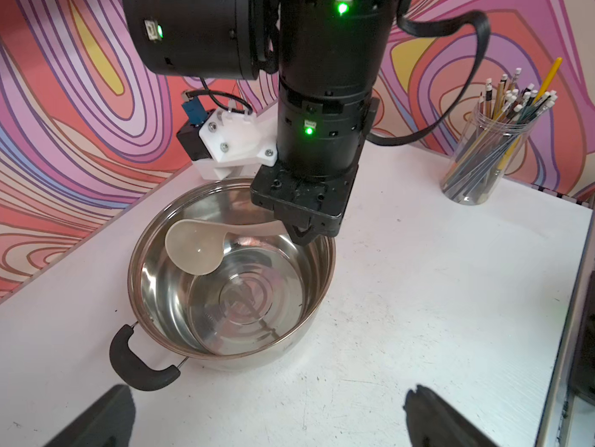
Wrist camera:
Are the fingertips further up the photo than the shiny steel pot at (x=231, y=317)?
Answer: No.
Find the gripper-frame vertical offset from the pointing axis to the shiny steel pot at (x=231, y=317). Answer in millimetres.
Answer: In the gripper frame, the vertical correction needed to align with the shiny steel pot at (x=231, y=317) is 204 millimetres down.
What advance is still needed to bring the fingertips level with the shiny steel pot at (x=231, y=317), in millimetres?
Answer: To be level with the shiny steel pot at (x=231, y=317), the gripper must still advance 276 millimetres.
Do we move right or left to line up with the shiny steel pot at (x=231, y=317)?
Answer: The shiny steel pot at (x=231, y=317) is positioned to the gripper's left.
